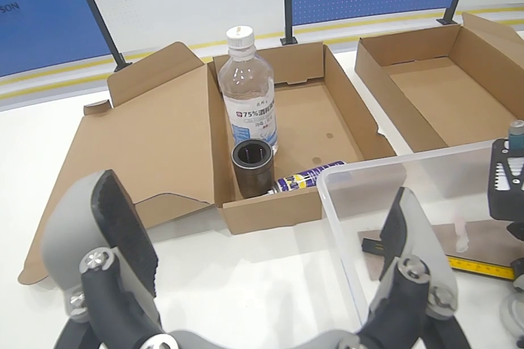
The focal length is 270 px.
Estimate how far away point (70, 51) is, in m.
2.24
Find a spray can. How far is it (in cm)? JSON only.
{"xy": [307, 180], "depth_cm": 33.0}
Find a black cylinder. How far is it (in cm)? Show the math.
Location: (251, 170)
Edges: (234, 172), (273, 162)
Apparent size = √((273 - 234)² + (172 - 162)²) = 40 px
Physical size ≈ 4.8 cm
Depth = focal length × physical size / apparent size = 270 × 4.8 / 40 = 32.4 cm
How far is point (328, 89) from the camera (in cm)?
50.5
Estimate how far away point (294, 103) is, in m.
0.49
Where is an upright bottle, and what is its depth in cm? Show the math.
Location: (246, 100)
Edges: (240, 25), (251, 139)
Apparent size = √((251 - 240)² + (139 - 25)²) = 115 px
Physical size ≈ 13.4 cm
Depth = focal length × physical size / apparent size = 270 × 13.4 / 115 = 31.5 cm
